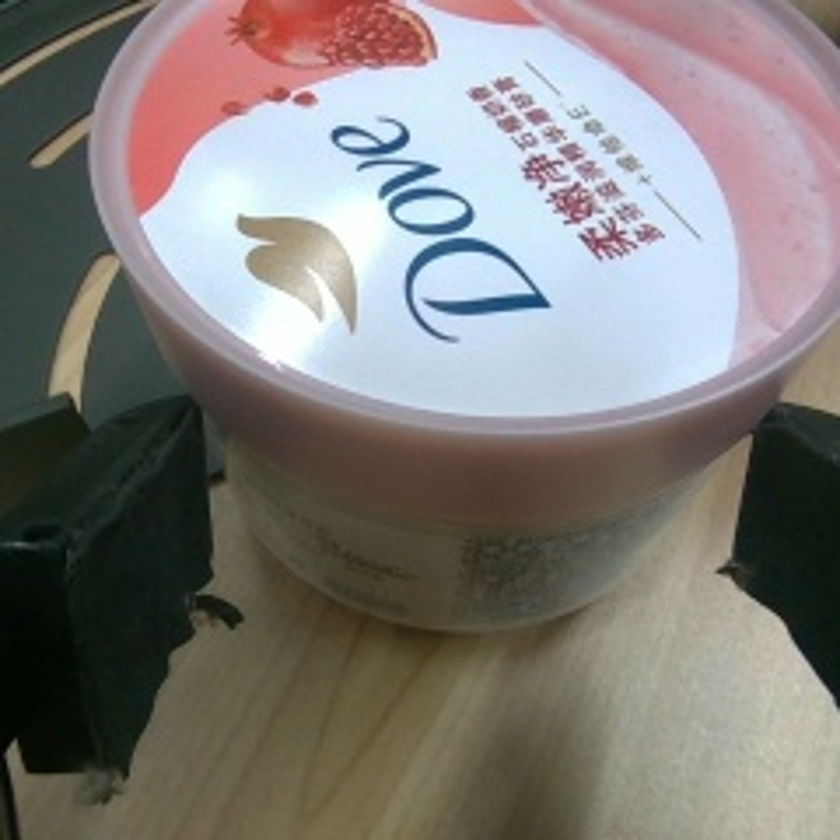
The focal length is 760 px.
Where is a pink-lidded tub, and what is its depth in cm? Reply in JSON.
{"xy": [495, 218], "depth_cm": 7.7}
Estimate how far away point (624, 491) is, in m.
0.08
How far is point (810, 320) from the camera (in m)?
0.07
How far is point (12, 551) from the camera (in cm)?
6.3
